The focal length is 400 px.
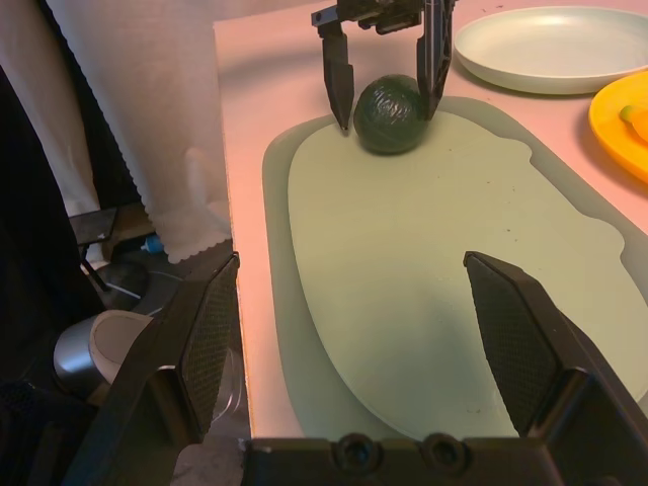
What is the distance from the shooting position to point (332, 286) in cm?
23.7

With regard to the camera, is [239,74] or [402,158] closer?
[402,158]

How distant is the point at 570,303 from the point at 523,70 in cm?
27.1

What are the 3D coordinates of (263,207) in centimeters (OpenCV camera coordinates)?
(-4.1, -2.7, 29.9)

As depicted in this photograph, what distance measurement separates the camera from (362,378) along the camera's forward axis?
0.639ft

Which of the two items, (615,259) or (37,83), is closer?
(615,259)

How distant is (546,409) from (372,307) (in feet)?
0.463

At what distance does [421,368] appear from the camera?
0.194 metres

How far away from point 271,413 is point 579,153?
0.908 feet

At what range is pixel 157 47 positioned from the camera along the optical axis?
0.832 metres

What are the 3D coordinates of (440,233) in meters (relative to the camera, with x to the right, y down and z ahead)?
(0.078, -0.006, 0.253)

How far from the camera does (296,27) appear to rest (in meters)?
0.567

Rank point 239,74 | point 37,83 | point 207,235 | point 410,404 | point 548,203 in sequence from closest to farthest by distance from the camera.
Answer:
point 410,404 < point 548,203 < point 239,74 < point 37,83 < point 207,235

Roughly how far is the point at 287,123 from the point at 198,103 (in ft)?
2.086

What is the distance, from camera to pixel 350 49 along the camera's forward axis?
478mm

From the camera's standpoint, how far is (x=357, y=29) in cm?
51.9

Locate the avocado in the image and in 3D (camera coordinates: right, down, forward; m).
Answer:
(392, 113), at (0.055, -0.096, 0.298)

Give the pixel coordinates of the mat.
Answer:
[425, 263]

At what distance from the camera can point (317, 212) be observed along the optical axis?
285mm
